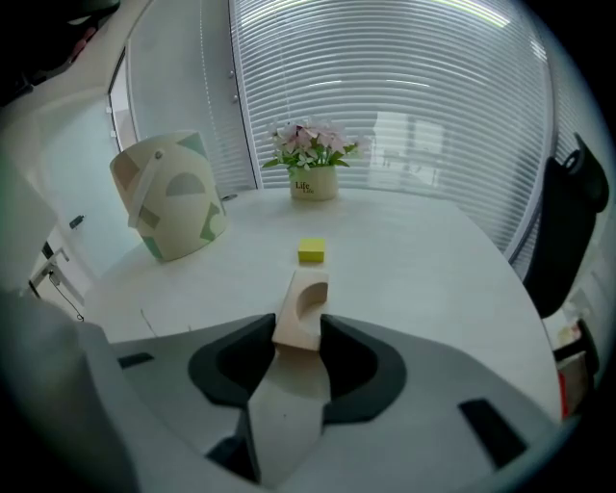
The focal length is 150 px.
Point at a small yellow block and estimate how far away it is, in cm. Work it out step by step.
Position in the image: (311, 251)
Edges: (298, 250), (323, 250)
Apparent size = 323 - 298 = 25 px
Actual size ~ 2.9 cm
Depth = focal length * actual size / apparent size = 150 * 2.9 / 25 = 17.4 cm
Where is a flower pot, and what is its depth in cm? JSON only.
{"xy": [313, 181], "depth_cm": 31.2}
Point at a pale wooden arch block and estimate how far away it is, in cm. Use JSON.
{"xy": [306, 293], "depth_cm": 12.1}
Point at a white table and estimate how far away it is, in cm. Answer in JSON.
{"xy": [423, 259], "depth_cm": 15.1}
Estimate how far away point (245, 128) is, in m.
0.406
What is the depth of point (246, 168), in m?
0.492
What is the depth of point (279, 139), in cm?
26.2
